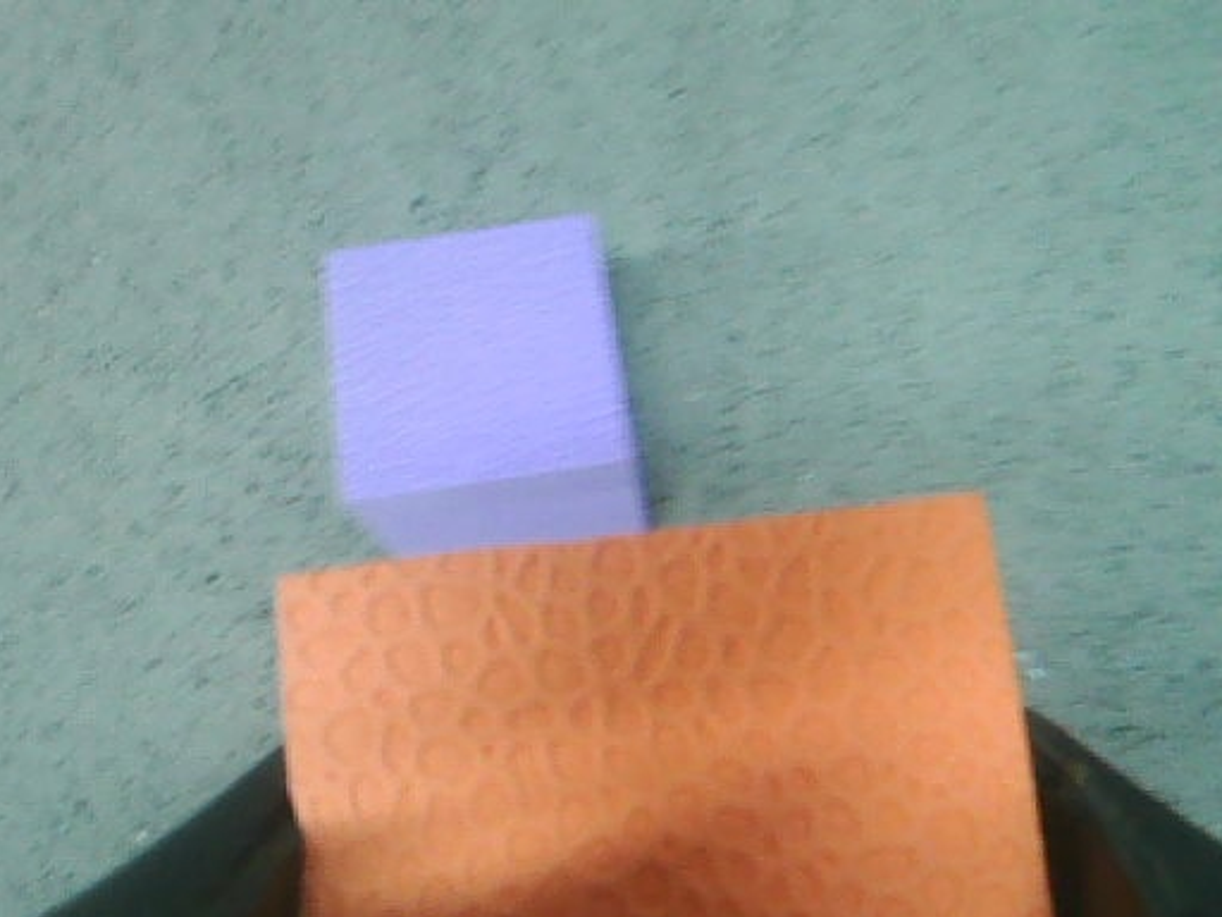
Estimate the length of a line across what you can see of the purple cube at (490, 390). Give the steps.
True size: about 6.1 cm
Endpoints: (333, 414), (623, 370)
Size in the image = sqrt((623 - 333)^2 + (414 - 370)^2) = 293 px
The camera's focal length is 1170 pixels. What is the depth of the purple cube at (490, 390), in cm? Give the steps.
Depth = focal length * true size / size in the image = 1170 * 6.1 / 293 = 24.4 cm
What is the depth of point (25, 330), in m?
0.325
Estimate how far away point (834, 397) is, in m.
0.305
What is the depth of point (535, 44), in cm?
34.5
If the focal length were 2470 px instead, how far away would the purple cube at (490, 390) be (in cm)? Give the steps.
Depth = focal length * true size / size in the image = 2470 * 6.1 / 293 = 51.4 cm
